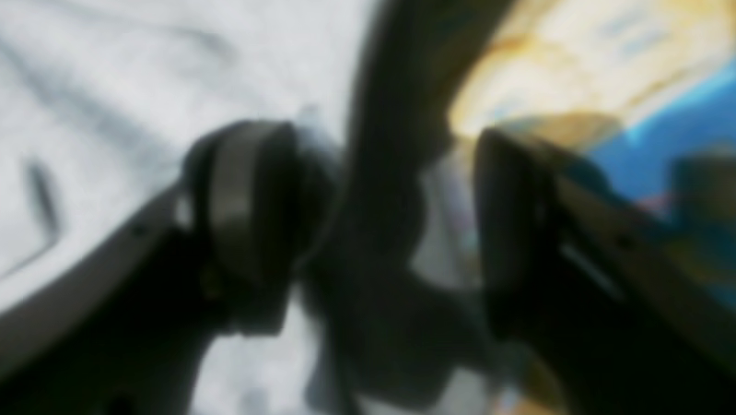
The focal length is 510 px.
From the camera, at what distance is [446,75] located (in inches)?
4.29

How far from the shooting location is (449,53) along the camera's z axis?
10.8cm

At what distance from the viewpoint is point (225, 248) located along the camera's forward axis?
0.09m

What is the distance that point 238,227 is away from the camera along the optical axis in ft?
0.28

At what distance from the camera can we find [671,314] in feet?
0.20

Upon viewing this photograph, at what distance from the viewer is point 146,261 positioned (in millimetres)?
74

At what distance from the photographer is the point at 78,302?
0.214 ft

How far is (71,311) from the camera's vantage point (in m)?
0.06

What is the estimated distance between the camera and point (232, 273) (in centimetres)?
8.9
